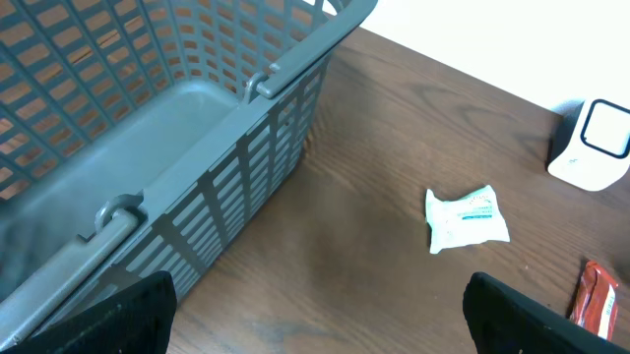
the grey basket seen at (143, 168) lateral displacement from the fingertips: 9.2 inches to the left
forward gap from the fingertips along the tool axis to the grey basket: 12.5 inches
